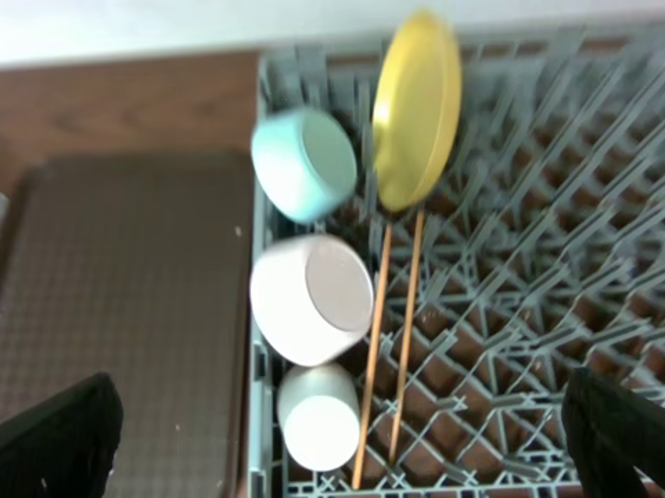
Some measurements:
<question>How far in front of the tool tip does the light blue bowl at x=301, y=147 sit along the tool axis, ignoring sideways offset? [cm] No need to be exact.</question>
<answer>34</answer>
<question>Determine if the light blue bowl is positioned left of the end effector. Reply YES or NO.</question>
<answer>YES</answer>
